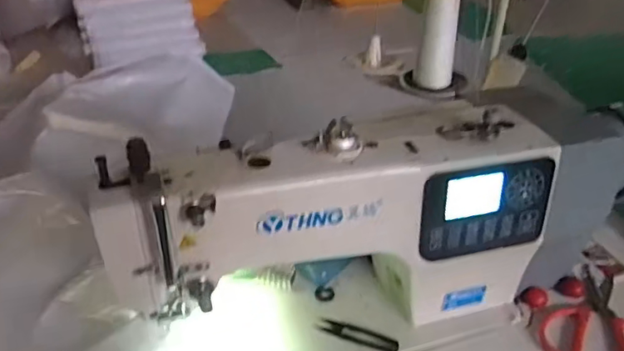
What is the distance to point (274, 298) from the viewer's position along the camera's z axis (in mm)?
686

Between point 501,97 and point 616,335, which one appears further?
point 501,97

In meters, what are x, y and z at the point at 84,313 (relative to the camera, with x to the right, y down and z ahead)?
(-0.262, 0.158, 0.634)

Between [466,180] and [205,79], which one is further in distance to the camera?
[205,79]

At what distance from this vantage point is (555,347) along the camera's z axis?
24.53 inches

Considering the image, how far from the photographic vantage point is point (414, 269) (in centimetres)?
59.0

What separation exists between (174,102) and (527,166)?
45.53 inches

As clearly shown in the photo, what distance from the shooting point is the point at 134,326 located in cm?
55.5

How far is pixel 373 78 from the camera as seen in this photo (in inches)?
42.12

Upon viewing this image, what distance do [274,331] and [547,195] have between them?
0.35 m

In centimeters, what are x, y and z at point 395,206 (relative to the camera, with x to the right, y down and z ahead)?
(8.6, 3.2, 56.4)

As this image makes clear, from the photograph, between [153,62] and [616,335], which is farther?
[153,62]

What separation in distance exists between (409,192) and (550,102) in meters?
0.30

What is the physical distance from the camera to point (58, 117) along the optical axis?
1.37 meters

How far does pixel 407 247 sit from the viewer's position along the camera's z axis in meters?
0.58

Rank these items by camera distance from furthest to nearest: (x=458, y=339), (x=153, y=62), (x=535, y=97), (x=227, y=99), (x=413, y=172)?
1. (x=227, y=99)
2. (x=153, y=62)
3. (x=535, y=97)
4. (x=458, y=339)
5. (x=413, y=172)

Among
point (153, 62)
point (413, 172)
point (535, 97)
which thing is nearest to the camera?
point (413, 172)

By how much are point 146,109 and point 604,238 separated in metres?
1.16

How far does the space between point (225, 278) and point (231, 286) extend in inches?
0.53

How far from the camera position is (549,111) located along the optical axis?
72.1cm

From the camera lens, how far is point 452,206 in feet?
1.82

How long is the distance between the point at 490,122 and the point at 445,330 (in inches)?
9.92

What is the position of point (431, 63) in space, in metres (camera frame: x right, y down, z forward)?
(0.213, -0.198, 0.992)
